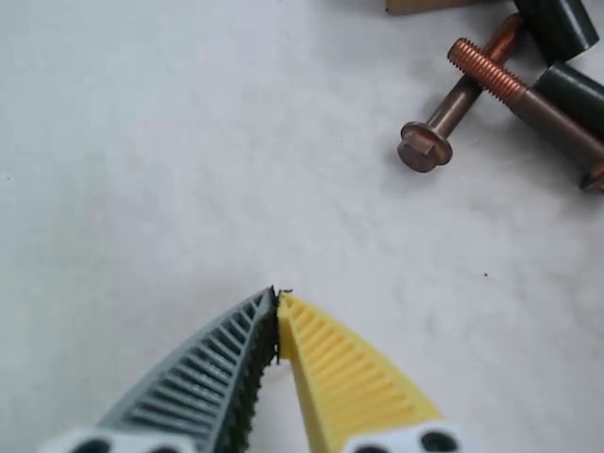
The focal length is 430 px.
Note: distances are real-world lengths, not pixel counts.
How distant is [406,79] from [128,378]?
15.9 cm

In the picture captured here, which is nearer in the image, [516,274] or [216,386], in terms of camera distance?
[216,386]

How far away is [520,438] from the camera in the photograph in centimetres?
13.1

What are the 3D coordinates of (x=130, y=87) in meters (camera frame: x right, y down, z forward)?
(-0.080, -0.066, 0.200)

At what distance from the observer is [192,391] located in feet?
0.29

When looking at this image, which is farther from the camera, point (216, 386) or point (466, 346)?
point (466, 346)

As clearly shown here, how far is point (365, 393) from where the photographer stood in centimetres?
9.0

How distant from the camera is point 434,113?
15.2 centimetres

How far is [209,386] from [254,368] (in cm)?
1.4

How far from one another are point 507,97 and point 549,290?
0.07m

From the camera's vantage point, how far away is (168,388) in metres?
0.09

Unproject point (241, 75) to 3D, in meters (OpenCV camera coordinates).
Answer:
(-0.027, -0.067, 0.189)

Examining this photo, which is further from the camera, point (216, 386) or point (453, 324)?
point (453, 324)

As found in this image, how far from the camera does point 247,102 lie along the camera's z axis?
0.606ft

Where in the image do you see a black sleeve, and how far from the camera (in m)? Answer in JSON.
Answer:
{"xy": [576, 94], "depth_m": 0.143}

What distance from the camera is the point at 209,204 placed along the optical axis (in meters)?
0.17

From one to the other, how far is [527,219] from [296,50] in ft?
0.38

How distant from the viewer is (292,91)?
0.18 metres
